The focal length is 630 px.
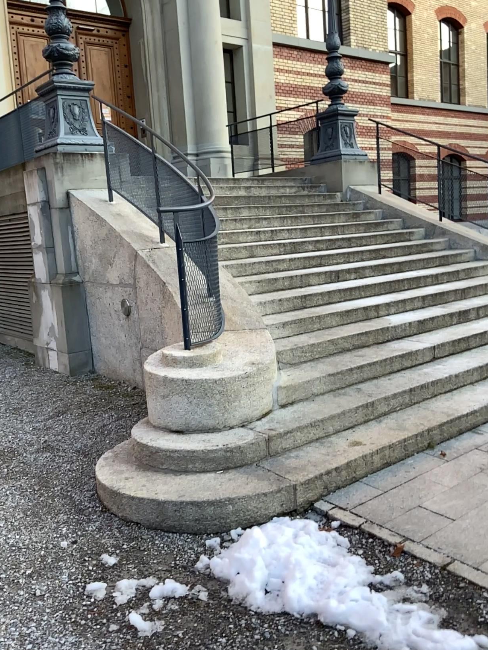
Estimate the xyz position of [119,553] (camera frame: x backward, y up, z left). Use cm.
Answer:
(-305, -109, 60)

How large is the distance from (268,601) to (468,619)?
0.78 metres

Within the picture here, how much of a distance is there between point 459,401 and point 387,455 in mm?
947

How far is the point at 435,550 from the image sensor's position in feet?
9.63

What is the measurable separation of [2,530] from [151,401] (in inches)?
40.9

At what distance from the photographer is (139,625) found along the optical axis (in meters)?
2.52

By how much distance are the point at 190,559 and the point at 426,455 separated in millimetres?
1730

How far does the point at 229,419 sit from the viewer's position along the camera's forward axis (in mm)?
3800

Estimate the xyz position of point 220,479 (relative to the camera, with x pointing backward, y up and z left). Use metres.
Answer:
(-3.40, -0.82, 0.13)

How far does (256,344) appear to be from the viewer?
424 cm

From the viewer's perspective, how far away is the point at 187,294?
4.50 metres

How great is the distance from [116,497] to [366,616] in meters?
1.47

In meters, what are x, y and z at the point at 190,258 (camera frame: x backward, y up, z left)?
(-4.30, 0.45, 0.36)

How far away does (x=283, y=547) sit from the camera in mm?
2916

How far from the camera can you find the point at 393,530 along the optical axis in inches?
123

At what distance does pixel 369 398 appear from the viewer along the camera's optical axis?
436 cm

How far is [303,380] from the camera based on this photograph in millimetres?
4369
